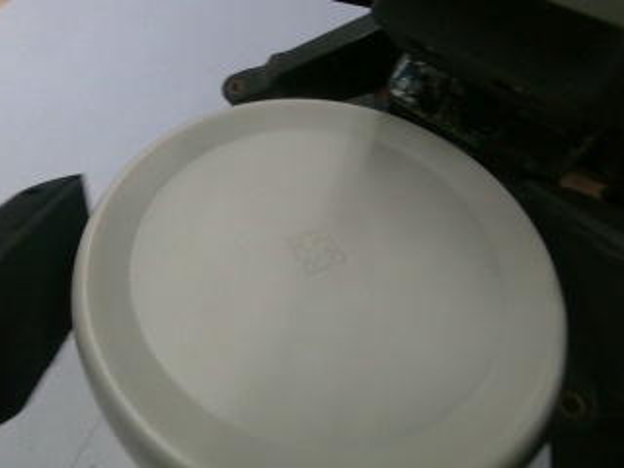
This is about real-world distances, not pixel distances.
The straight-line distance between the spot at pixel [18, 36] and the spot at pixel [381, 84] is 37.7 centimeters.
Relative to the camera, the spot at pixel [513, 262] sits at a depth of 7.7 centimeters.
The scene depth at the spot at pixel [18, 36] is 35.2 centimeters.
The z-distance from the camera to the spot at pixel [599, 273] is 7.3 centimeters.
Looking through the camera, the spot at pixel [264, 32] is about 39.9 centimeters away.
